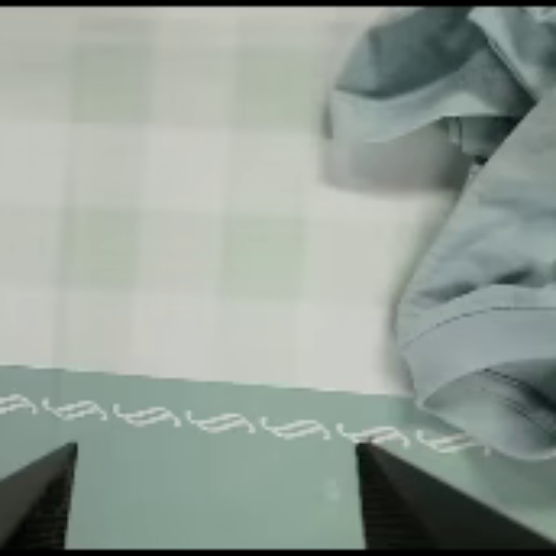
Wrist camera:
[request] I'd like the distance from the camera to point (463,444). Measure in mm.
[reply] Close to 338 millimetres.
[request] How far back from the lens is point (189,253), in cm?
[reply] About 35.6 centimetres from the camera.
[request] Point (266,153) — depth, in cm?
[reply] Looks like 36.1 centimetres.
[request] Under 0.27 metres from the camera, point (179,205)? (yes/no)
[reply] no
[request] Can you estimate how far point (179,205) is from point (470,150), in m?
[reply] Somewhere around 0.138 metres.
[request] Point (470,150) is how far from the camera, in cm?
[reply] The camera is 35.6 centimetres from point (470,150).
